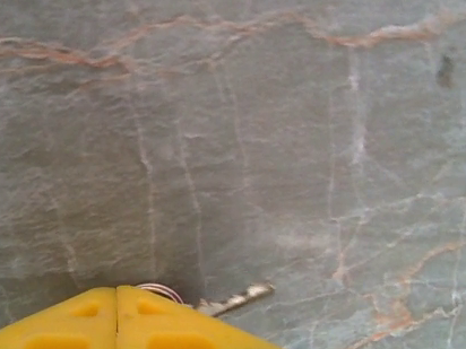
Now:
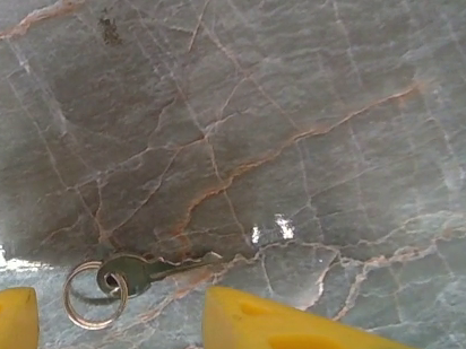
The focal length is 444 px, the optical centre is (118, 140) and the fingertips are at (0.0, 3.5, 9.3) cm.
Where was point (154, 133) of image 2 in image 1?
[431, 182]
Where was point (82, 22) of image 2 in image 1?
[427, 53]
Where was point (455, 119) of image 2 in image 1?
out of view
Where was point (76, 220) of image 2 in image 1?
[322, 252]
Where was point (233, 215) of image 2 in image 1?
[455, 271]
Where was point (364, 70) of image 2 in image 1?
out of view
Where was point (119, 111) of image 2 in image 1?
[413, 152]
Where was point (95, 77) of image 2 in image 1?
[410, 113]
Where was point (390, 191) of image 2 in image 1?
out of view
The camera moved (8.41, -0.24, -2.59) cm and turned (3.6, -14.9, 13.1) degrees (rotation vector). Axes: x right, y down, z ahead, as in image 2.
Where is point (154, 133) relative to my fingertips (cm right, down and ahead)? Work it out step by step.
Match in image 1: (431, 182)
Lens distortion: small
Corrected for the turn = (431, 182) rotated by (-3.6, 14.9, -13.1) degrees = (655, 118)
Disparity in x = 655 − 154 = 501 px
Pixels from centre = 655 − 118 = 537 px
Depth = (focal length × move right − pixels from centre × move ahead) / disparity = (444 × 8.41 − 537 × (-2.59)) / 501 = (3734.04 − (-1390.83)) / 501 = 5124.87 / 501 = 10.2 cm
Right of the camera = (x − centre x) × depth / focal length = (154 − 118) × 10.2 / 444 = 0.8 cm
Down from the camera = (y − centre y) × depth / focal length = (133 − 140) × 10.2 / 444 = -0.2 cm
Offset = (right, down, depth) − fingertips = (0.8, -0.2, 10.2) − (0.0, 3.5, 9.3) = (0.8, -3.7, 0.9) cm
If I closed now, would that point be between the fingertips? no
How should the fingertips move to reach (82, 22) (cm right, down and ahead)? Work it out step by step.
Match in image 1: (427, 53)
Lens distortion: small
Corrected for the turn = (427, 53) rotated by (-3.6, 14.9, -13.1) degrees = (597, -35)
Disparity in x = 597 − 82 = 515 px
Pixels from centre = 597 − 118 = 479 px
Depth = (focal length × move right − pixels from centre × move ahead) / disparity = (444 × 8.41 − 479 × (-2.59)) / 515 = (3734.04 − (-1240.61)) / 515 = 4974.65 / 515 = 9.7 cm
Right of the camera = (x − centre x) × depth / focal length = (82 − 118) × 9.7 / 444 = -0.8 cm
Down from the camera = (y − centre y) × depth / focal length = (22 − 140) × 9.7 / 444 = -2.6 cm
Offset = (right, down, depth) − fingertips = (-0.8, -2.6, 9.7) − (0.0, 3.5, 9.3) = (-0.8, -6.1, 0.4) cm
If I closed now, would that point be between the fingertips? no
